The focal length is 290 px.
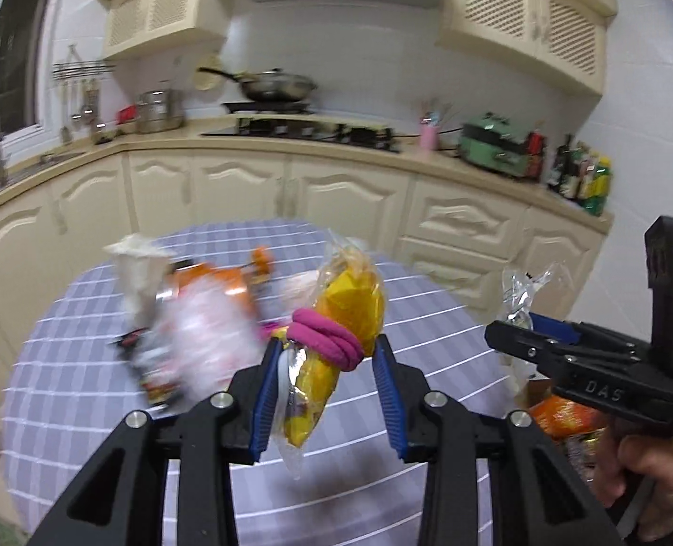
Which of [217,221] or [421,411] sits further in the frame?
[217,221]

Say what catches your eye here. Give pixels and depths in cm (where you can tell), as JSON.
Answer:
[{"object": "green appliance", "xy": [495, 149], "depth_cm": 84.2}, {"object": "clear bag", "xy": [348, 305]}, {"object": "curved counter", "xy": [277, 144], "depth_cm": 87.3}, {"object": "magenta band", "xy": [324, 338]}, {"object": "wok", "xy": [277, 85], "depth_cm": 96.9}, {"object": "clear wrapper", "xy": [523, 296]}]

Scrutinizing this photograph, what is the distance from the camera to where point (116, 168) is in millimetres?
951

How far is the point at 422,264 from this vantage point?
996 mm

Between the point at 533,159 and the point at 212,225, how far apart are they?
1253 mm

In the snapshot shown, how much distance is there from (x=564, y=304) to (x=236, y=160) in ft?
4.615

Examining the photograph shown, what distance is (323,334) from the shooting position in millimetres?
106

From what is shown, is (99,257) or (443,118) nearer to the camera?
(99,257)

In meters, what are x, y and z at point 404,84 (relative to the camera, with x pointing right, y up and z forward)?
(0.329, 0.884, 1.140)

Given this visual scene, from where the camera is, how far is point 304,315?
0.361 ft

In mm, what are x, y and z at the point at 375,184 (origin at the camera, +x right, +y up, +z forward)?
(124, 279, 887)

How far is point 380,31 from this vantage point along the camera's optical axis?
101.7 cm

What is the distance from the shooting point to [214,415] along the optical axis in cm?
6.6

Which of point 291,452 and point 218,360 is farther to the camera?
point 218,360

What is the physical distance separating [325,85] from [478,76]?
75.1 centimetres

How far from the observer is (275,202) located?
3.229 feet

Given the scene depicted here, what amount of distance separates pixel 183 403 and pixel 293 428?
152 mm

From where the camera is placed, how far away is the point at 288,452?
10.3 centimetres
